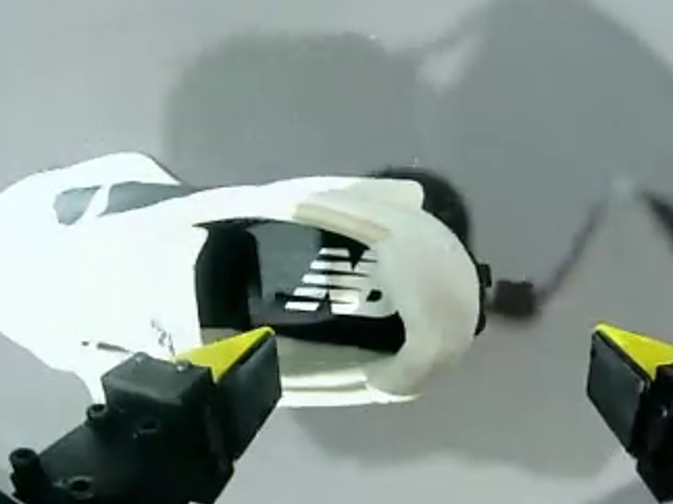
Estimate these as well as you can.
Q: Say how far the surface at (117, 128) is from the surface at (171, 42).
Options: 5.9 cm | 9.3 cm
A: 5.9 cm
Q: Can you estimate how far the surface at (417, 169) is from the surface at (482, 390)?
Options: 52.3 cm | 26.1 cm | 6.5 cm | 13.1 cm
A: 13.1 cm
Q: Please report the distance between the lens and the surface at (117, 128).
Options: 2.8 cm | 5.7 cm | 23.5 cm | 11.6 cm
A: 23.5 cm
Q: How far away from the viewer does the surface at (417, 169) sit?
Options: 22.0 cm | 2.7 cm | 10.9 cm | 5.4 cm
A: 22.0 cm
